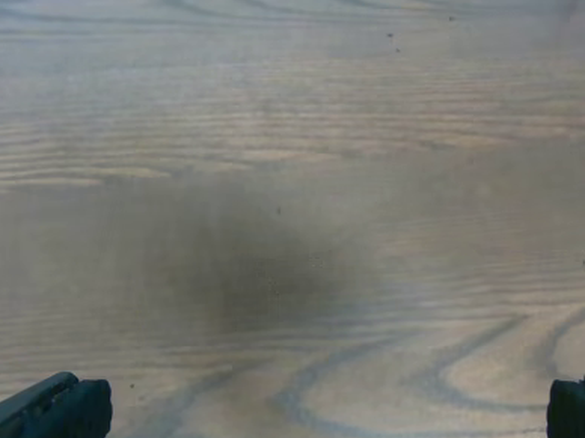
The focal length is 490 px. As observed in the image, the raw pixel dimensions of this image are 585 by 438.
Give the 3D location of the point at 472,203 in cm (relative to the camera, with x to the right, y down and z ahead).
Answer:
(17.0, -1.4, 44.8)

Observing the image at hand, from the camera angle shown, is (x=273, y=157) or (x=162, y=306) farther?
(x=273, y=157)

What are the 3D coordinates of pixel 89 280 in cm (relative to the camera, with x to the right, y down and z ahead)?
(-16.3, 5.0, 41.0)

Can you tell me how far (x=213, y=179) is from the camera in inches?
18.12

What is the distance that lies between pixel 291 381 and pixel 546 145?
0.349 m

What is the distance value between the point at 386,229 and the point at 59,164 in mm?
304

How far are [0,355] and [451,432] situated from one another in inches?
13.37

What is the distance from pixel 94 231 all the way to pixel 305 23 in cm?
33.1

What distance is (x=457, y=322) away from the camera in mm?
390

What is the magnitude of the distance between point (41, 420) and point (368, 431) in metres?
0.313

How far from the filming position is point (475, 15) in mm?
584

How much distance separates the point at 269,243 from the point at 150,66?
24.7 cm

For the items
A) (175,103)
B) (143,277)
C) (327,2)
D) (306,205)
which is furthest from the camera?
(327,2)

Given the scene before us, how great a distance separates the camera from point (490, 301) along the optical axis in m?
0.399

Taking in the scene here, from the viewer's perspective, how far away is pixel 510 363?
37.2 centimetres

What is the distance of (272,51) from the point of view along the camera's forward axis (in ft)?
1.792

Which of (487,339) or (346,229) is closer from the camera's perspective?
(487,339)

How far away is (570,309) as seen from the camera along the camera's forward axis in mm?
394

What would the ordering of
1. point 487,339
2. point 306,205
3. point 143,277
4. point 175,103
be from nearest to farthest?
point 487,339 < point 143,277 < point 306,205 < point 175,103

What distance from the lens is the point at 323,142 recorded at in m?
0.483

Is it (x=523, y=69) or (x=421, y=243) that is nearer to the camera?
(x=421, y=243)

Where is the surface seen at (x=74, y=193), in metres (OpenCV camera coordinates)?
(-0.192, -0.023, 0.452)

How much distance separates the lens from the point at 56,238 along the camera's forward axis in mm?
429
